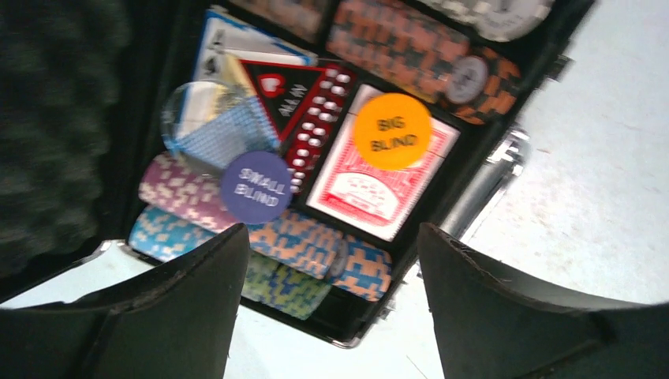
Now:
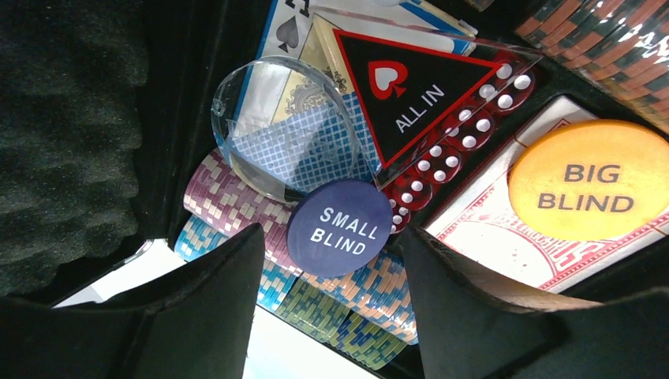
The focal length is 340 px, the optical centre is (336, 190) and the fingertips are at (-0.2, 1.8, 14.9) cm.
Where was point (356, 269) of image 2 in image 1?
[273, 219]
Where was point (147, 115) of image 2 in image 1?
[115, 127]
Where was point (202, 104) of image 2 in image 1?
[155, 115]
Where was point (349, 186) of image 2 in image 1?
[259, 154]
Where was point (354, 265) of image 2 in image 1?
[271, 215]
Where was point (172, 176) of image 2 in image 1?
[129, 177]
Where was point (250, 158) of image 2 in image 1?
[191, 150]
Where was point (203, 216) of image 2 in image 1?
[156, 199]
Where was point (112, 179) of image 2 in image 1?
[83, 179]
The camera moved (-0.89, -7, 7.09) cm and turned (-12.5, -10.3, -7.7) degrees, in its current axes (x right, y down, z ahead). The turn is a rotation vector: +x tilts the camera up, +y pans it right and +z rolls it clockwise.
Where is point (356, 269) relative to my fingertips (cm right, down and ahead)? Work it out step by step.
Match in image 1: (273, 219)
Lens distortion: small
Without the rotation = (273, 219) rotated by (12.5, 10.3, 7.7) degrees = (336, 140)
Disparity in y = 140 − 269 = -129 px
Pixels from centre = 140 − 190 = -50 px
Depth = (focal length × move down − pixels from centre × move ahead) / disparity = (340 × (-7) − (-50) × 7.09) / (-129) = (-2380 − (-354.5)) / (-129) = -2025.5 / (-129) = 15.7 cm
Right of the camera = (x − centre x) × depth / focal length = (356 − 336) × 15.7 / 340 = 0.9 cm
Down from the camera = (y − centre y) × depth / focal length = (269 − 190) × 15.7 / 340 = 3.6 cm
From the fingertips = (right, down, depth) − fingertips = (0.9, 3.6, 15.7) − (-0.2, 1.8, 14.9) = (1.1, 1.8, 0.8) cm
Would the fingertips close on that exact spot? maybe
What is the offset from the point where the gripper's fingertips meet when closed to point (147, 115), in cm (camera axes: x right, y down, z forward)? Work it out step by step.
Match in image 1: (115, 127)
Lens distortion: small
Without the rotation = (115, 127) rotated by (12.5, 10.3, 7.7) degrees = (196, 30)
Disparity in y = 30 − 115 = -85 px
Pixels from centre = 30 − 190 = -160 px
Depth = (focal length × move down − pixels from centre × move ahead) / disparity = (340 × (-7) − (-160) × 7.09) / (-85) = (-2380 − (-1134.4)) / (-85) = -1245.6 / (-85) = 14.7 cm
Right of the camera = (x − centre x) × depth / focal length = (147 − 336) × 14.7 / 340 = -8.2 cm
Down from the camera = (y − centre y) × depth / focal length = (115 − 190) × 14.7 / 340 = -3.2 cm
From the fingertips = (right, down, depth) − fingertips = (-8.2, -3.2, 14.7) − (-0.2, 1.8, 14.9) = (-8.0, -5.0, -0.2) cm
Would the fingertips close on that exact spot? no
